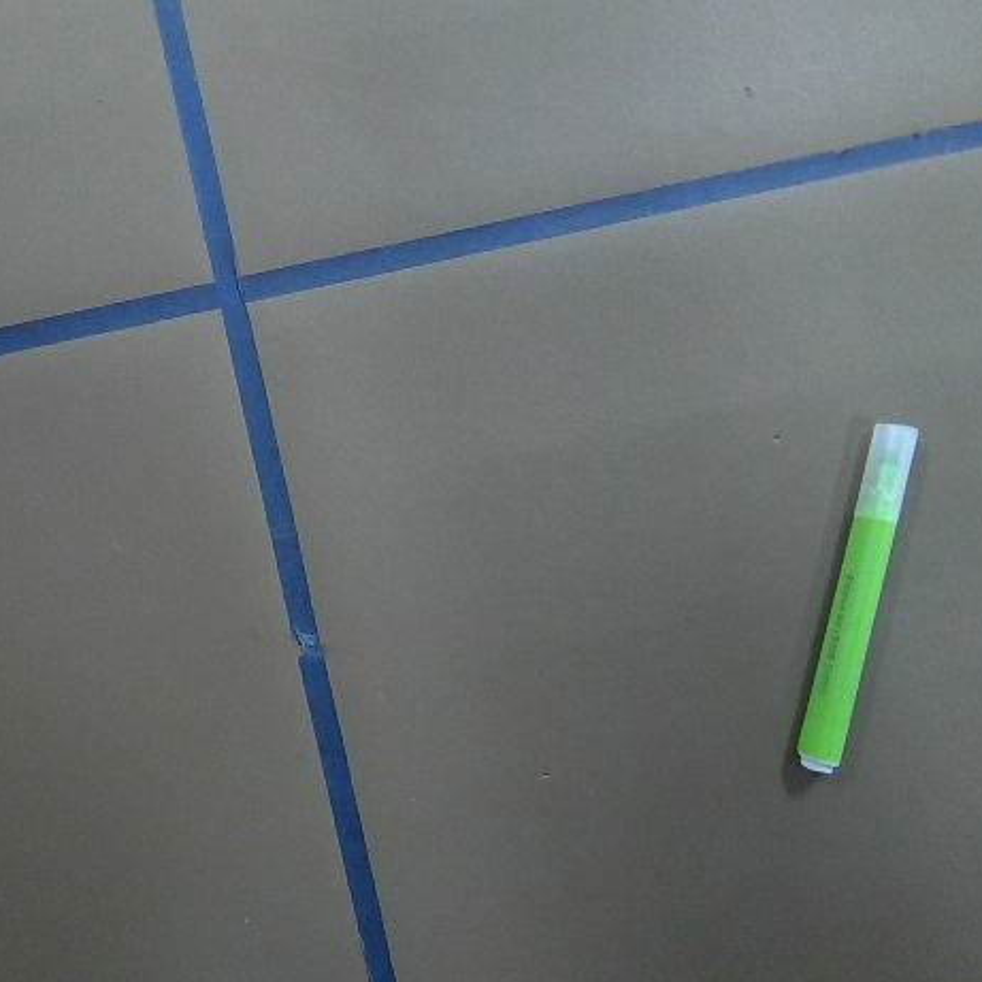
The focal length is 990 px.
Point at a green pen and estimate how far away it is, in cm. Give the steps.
Pixel: (850, 601)
Endpoints: (814, 771), (897, 425)
Apparent size = sqrt((897 - 814)^2 + (771 - 425)^2) = 356 px
Real size: about 13.4 cm
Depth = focal length * real size / apparent size = 990 * 13.4 / 356 = 37.3 cm
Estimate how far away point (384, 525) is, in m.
0.374
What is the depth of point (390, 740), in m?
0.376
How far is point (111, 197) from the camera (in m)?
0.368
